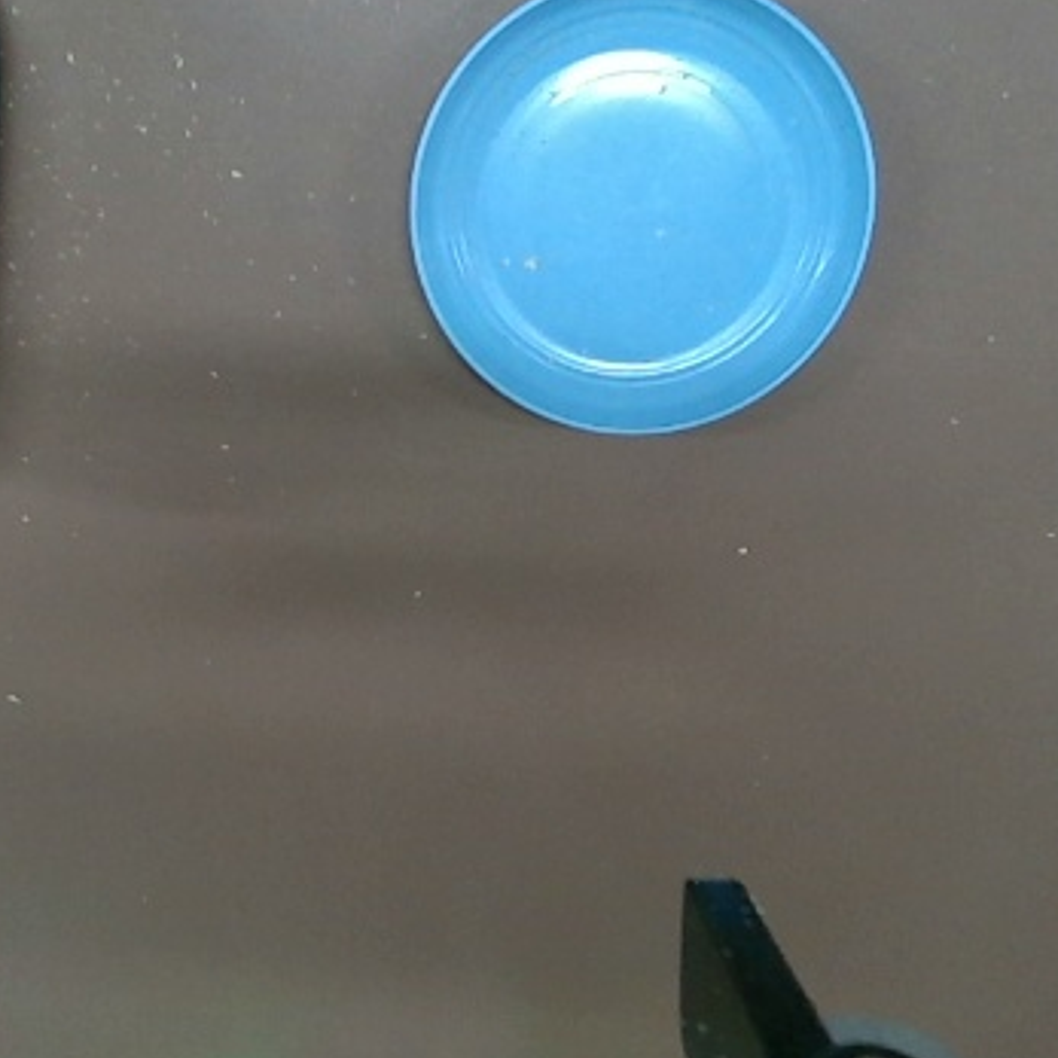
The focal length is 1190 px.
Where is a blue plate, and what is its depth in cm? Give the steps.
Location: (641, 208)
Edge pixels: (413, 201), (873, 201)
Size in pixels = 873 − 413 = 460 px
True size ≈ 19.7 cm
Distance = focal length × true size / size in pixels = 1190 × 19.7 / 460 = 51.0 cm
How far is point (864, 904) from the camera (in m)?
0.63
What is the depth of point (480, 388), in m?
0.56
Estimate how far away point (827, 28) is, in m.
0.51
